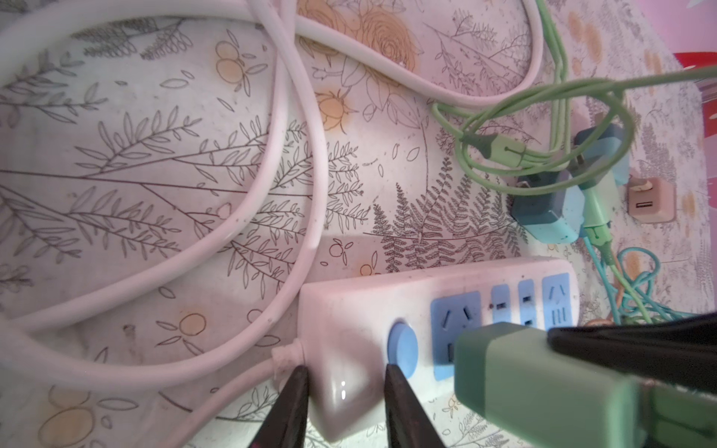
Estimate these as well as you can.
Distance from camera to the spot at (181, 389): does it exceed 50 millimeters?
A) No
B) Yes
B
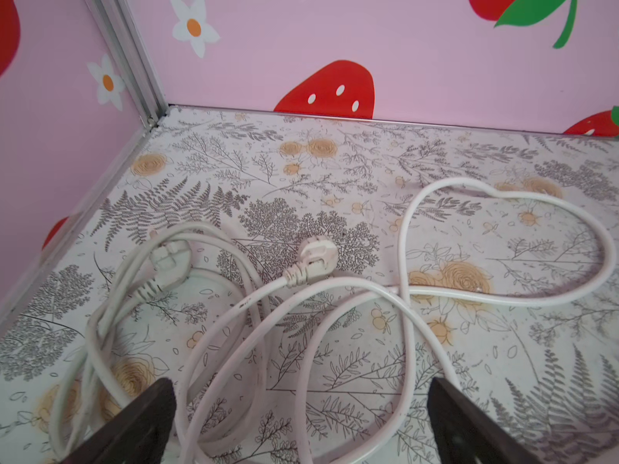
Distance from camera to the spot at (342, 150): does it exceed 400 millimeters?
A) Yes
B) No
B
